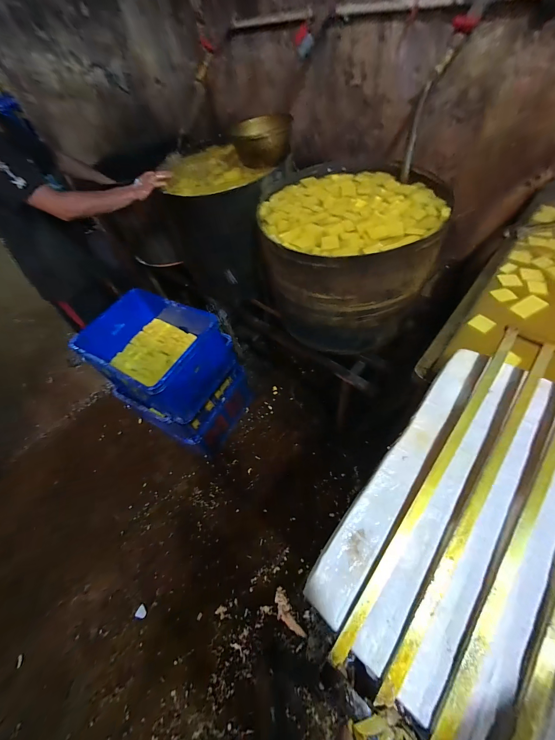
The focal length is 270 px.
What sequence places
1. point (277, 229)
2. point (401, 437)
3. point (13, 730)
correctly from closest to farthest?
point (401, 437) < point (277, 229) < point (13, 730)

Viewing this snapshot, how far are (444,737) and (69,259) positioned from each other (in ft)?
5.22

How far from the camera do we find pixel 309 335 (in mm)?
1078

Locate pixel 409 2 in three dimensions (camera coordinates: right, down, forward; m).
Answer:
(0.440, -1.224, 0.916)

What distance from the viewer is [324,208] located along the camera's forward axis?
888 millimetres

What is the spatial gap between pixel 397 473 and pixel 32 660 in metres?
1.65

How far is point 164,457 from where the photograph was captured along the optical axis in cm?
150.5

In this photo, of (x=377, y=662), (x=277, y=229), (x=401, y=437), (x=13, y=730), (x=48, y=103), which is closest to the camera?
(x=377, y=662)

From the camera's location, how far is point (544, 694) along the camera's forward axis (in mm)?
287

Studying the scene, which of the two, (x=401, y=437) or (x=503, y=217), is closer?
(x=401, y=437)

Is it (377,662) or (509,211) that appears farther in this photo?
(509,211)

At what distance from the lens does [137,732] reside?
953 mm

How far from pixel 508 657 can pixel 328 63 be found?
187.5 cm

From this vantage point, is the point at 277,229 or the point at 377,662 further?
the point at 277,229

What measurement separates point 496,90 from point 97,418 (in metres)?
2.31

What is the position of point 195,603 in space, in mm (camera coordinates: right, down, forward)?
(-341, 973, 1144)

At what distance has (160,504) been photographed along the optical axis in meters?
1.40

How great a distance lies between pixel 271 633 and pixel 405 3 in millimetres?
2285

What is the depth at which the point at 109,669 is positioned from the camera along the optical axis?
1054 millimetres

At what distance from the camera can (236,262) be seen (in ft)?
4.13

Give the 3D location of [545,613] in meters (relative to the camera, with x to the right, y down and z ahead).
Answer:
(0.310, 0.282, 0.318)

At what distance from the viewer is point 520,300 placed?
793 mm

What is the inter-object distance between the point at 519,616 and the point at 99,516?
1677mm
